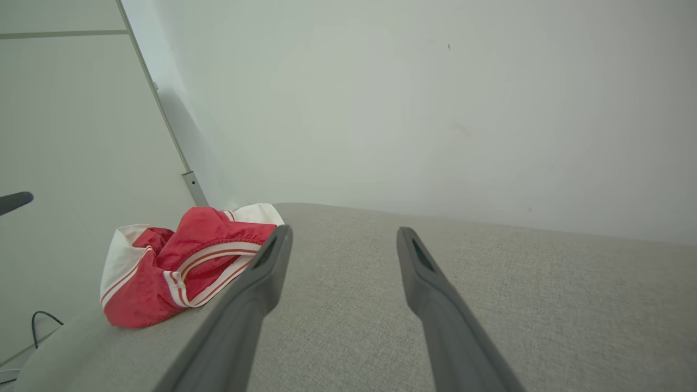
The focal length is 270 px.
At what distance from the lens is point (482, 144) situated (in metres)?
0.546

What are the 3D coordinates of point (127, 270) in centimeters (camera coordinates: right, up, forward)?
(-25.5, -6.2, 30.5)

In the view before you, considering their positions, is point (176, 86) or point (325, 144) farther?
point (176, 86)

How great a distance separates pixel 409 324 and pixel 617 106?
19.41 inches

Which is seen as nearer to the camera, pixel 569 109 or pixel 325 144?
pixel 569 109

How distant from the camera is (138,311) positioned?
0.297 m

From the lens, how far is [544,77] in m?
0.446

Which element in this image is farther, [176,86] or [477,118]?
[176,86]

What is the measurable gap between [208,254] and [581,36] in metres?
0.625

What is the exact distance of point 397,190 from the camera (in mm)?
708

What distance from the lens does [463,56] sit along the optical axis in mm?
500

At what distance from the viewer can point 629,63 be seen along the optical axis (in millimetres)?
379

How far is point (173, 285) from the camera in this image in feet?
0.942

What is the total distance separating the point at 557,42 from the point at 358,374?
1.846ft

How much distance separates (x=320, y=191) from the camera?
85.5 centimetres

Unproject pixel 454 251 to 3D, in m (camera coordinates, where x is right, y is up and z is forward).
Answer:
(0.124, -0.040, 0.314)

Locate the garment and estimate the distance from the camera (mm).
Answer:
(179, 262), 308 mm

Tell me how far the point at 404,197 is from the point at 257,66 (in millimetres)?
560
